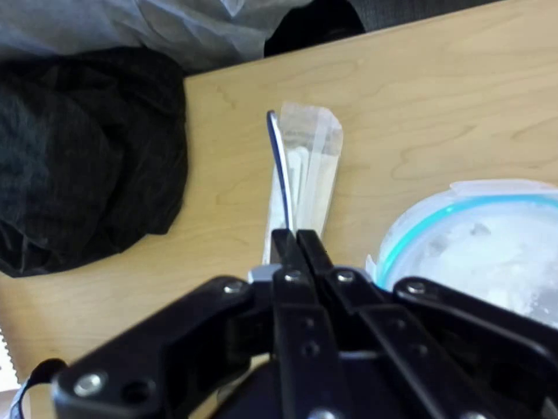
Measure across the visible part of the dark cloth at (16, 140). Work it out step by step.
Physical size ≈ 18.8 cm
Opposite edges: (7, 63), (34, 274)
Size in pixels = √((34 − 7)² + (274 − 63)²) = 213 px
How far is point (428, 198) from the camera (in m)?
0.34
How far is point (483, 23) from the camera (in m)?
0.32
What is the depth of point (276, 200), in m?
0.38
